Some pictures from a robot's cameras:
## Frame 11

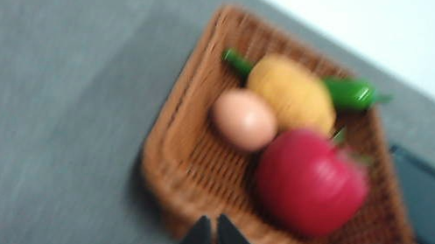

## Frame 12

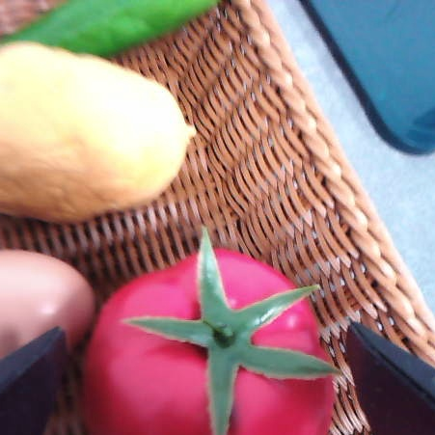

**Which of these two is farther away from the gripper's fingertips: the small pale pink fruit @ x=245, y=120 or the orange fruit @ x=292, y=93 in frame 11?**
The orange fruit

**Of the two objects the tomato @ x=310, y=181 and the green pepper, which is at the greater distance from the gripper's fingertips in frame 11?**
The green pepper

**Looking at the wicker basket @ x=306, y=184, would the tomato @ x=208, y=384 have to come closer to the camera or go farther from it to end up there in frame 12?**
Farther

